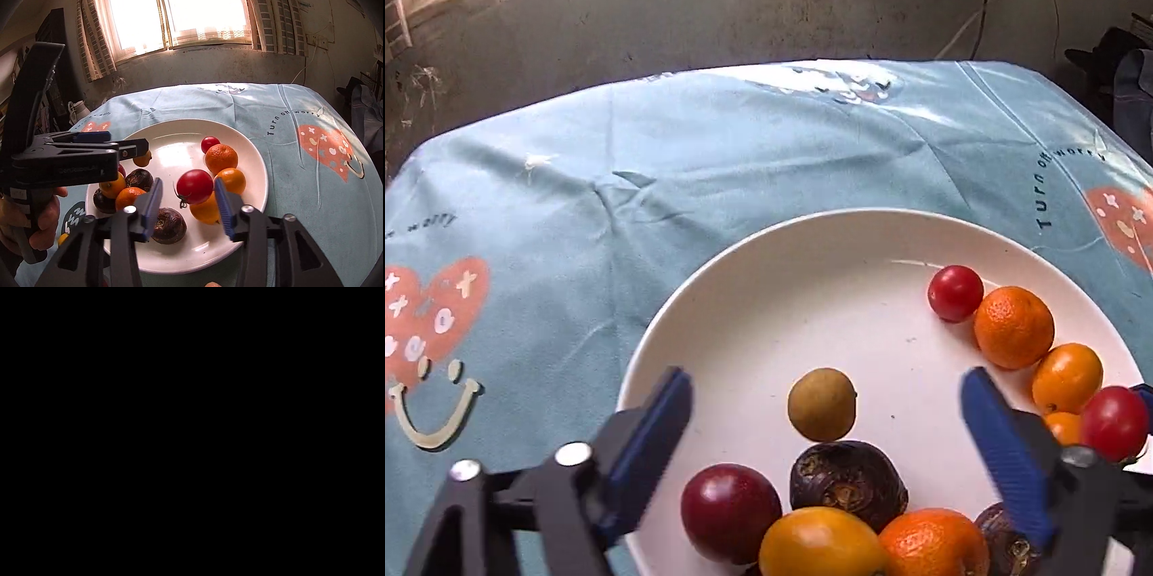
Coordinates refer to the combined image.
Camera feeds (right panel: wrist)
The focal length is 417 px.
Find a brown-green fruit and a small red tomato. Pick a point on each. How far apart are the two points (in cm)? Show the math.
Brown-green fruit: pixel (822, 404), depth ≈ 13.8 cm
Small red tomato: pixel (956, 293), depth ≈ 21.0 cm
Gap across the image ≈ 7.6 cm
Depth gap = 21.0 - 13.8 = 7.2 cm
Distance = sqrt(gap across the image^2 + depth gap^2) = sqrt(7.6^2 + 7.2^2) = 10.5 cm
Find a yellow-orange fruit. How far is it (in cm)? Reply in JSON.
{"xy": [822, 560], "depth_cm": 9.6}
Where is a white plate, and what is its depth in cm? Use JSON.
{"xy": [757, 292], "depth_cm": 21.2}
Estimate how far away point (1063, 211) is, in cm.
27.9
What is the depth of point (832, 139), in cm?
31.7
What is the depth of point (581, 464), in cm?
6.5
